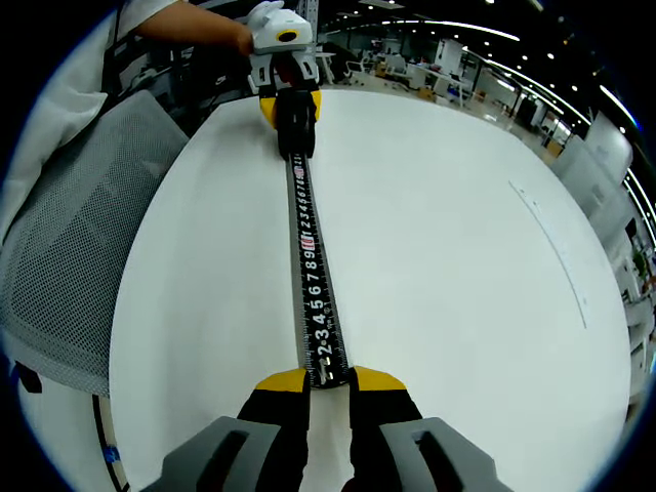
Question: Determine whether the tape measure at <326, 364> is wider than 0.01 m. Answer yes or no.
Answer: yes

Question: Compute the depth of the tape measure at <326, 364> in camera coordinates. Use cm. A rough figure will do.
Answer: around 11 cm

